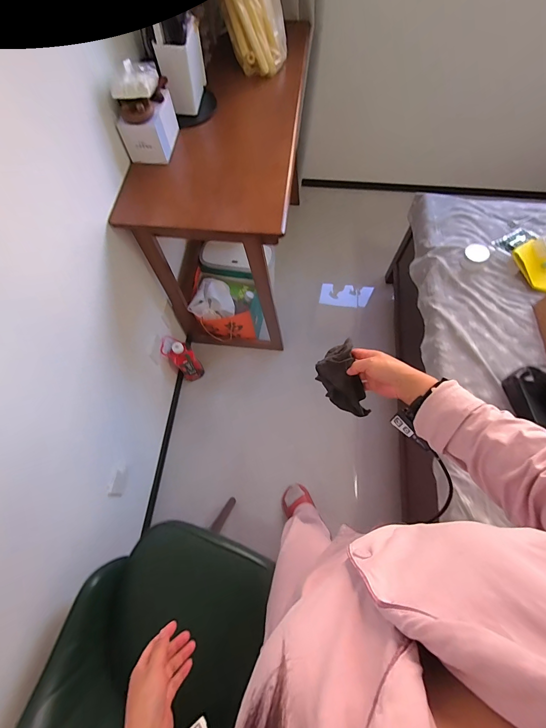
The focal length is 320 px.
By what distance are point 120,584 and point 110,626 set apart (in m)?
0.075

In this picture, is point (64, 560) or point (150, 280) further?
point (150, 280)

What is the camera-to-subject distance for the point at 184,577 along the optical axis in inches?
28.35

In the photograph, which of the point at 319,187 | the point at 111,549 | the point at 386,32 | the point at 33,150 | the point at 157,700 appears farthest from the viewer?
the point at 319,187

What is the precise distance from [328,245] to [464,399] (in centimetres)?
183.2

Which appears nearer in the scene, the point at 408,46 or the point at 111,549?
the point at 111,549

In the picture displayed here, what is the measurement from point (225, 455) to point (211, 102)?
4.148 ft

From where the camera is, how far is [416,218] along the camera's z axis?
1200mm

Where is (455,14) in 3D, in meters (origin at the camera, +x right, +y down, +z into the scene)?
(0.793, -1.519, 1.374)

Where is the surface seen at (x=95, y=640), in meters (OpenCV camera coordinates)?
(-0.370, 0.578, 0.661)

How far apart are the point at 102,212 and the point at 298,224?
1.365 metres

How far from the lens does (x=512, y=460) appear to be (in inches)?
13.79

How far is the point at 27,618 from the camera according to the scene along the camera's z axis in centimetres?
62.9

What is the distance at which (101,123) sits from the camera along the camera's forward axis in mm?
742

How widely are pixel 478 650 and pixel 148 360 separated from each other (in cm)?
109.0

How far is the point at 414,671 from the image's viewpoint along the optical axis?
0.559 ft

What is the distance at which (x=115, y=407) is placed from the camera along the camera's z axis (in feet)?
3.062

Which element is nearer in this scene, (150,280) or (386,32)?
(150,280)

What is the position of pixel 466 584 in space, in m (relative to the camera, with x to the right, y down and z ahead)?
(0.129, 0.147, 0.211)

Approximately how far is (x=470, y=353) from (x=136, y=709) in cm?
98.7

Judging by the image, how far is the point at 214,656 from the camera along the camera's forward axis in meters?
0.641

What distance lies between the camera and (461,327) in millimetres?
930

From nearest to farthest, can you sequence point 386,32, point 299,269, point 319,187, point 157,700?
point 157,700 → point 386,32 → point 319,187 → point 299,269
